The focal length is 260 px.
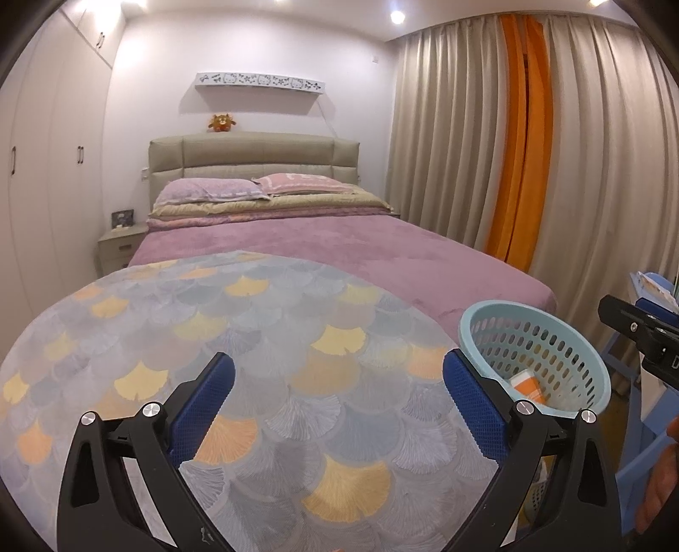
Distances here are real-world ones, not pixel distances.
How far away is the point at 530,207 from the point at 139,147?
9.976 ft

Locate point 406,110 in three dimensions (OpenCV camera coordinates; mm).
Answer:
(687, -1763, 2211)

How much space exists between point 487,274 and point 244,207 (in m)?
1.35

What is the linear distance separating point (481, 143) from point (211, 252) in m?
1.97

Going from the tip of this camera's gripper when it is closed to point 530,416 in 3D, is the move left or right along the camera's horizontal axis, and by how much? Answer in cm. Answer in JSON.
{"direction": "right", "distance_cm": 5.7}

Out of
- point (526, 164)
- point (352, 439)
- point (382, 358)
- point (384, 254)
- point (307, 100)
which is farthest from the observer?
point (307, 100)

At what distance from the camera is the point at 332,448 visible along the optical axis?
151 mm

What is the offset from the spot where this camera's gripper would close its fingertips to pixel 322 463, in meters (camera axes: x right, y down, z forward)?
(-0.011, 0.083, 0.009)

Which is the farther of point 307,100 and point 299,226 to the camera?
point 307,100

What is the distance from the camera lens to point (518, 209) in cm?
147.2

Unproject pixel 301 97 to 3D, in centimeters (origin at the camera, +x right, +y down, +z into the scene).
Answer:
(-35.3, -171.1, 197.1)

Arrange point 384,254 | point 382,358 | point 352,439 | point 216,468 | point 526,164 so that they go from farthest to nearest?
point 526,164
point 384,254
point 382,358
point 352,439
point 216,468

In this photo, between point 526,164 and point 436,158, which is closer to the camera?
point 526,164

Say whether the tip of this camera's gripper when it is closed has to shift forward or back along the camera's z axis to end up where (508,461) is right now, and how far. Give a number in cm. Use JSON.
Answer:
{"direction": "back", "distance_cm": 8.8}

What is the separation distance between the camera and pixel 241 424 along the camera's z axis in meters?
0.16

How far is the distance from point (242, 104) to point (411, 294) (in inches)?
84.05

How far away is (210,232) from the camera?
1212mm

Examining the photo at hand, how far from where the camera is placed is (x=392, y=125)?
2.47 m

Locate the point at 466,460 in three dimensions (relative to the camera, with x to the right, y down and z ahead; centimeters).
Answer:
(9.1, 12.8, 13.8)

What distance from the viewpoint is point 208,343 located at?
227 millimetres

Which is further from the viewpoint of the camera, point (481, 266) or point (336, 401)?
point (481, 266)

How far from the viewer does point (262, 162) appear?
192.2 cm

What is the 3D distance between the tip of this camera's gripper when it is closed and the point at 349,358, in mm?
109

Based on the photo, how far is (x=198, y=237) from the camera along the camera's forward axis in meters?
1.13

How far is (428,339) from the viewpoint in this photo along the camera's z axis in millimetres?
265

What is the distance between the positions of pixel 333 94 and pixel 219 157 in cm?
128.6

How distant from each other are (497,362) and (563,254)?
145.5 centimetres
